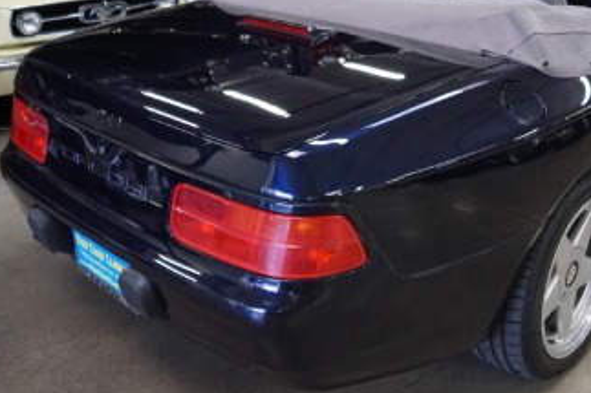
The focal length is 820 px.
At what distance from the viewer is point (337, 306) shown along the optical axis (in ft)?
5.47

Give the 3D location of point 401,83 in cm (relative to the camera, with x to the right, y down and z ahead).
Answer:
(24, -26, 187)

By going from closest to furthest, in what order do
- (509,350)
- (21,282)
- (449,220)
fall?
(449,220)
(509,350)
(21,282)

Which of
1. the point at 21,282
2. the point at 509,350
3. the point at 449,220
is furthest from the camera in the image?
the point at 21,282

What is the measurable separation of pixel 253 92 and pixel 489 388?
107cm

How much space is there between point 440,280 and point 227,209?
0.48 m

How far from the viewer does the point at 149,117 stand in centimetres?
188

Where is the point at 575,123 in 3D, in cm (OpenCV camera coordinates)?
(70, -18, 201)

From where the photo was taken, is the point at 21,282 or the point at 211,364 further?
the point at 21,282

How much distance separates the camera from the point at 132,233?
1.95 metres

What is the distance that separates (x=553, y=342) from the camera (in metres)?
2.24

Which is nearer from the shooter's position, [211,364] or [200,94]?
[200,94]

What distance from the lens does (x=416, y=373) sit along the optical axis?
7.78 feet

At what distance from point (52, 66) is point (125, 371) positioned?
2.91 ft

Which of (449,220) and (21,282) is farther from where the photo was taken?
(21,282)

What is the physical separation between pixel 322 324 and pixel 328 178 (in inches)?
11.7

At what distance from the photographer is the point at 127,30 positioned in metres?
2.51

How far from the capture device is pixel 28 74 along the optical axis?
2.39 meters

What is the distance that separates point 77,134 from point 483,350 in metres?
1.19

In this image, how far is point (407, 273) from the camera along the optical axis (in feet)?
5.66

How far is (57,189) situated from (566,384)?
147cm

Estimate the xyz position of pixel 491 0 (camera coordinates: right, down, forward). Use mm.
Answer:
(537, -538, 2198)

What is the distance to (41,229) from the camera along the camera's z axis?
7.45 ft
